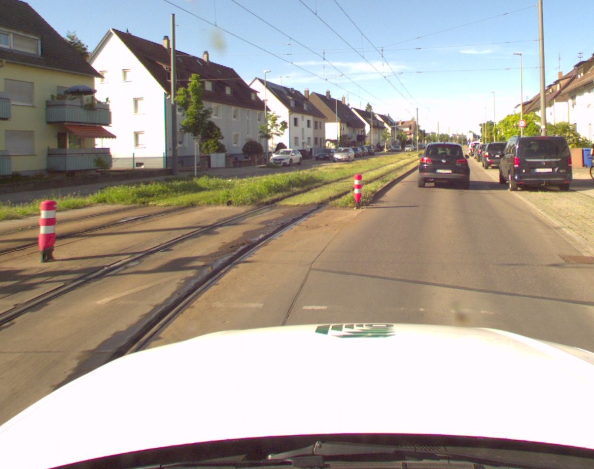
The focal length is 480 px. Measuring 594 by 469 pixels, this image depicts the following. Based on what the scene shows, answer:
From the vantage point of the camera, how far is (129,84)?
132 ft

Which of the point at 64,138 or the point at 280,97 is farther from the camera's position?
the point at 280,97

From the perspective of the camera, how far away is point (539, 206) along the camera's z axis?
11.6m

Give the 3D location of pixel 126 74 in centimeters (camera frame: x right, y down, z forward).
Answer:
(-1422, -1342, 4047)

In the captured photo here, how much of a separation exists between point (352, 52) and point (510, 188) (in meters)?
15.4

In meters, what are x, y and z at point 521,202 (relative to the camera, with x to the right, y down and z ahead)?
(6.19, -0.82, 12.63)

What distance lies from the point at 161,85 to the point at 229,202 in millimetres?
30315

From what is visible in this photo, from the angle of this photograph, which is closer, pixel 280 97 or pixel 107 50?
pixel 107 50

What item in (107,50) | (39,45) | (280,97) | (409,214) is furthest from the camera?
(280,97)

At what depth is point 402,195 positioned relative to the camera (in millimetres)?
14402

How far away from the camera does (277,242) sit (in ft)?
25.6

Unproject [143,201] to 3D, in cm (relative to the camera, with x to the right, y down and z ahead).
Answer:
(-413, -95, 1375)

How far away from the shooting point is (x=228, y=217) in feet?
35.0

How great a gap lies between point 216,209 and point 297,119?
61.3m

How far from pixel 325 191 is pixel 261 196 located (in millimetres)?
2365

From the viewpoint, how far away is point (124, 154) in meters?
41.5

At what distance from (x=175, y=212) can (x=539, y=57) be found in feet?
77.1

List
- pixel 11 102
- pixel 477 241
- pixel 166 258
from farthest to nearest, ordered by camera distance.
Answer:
pixel 11 102
pixel 477 241
pixel 166 258

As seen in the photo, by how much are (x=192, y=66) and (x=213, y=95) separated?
4893 mm

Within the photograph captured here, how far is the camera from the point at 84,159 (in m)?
30.3

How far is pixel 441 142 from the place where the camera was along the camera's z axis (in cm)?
1651

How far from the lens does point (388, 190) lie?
618 inches

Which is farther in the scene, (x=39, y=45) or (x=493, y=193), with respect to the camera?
(x=39, y=45)
